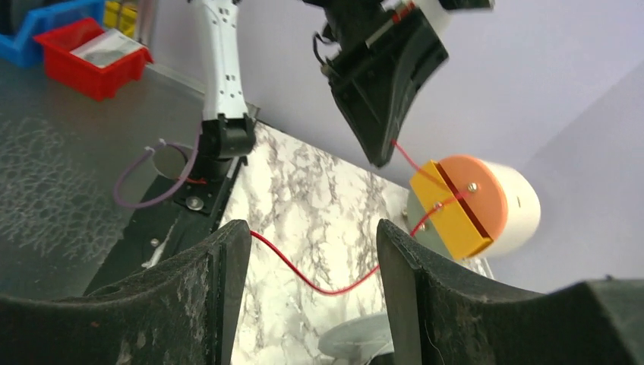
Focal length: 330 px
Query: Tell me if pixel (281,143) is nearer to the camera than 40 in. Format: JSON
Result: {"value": true}
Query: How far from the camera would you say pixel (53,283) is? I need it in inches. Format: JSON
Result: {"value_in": 16}
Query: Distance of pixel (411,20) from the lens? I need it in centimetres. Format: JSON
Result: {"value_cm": 26}
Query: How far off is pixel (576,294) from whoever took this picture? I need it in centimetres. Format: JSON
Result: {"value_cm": 4}
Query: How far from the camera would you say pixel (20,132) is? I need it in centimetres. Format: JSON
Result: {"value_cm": 52}
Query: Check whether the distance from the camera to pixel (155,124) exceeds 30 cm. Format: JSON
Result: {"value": true}
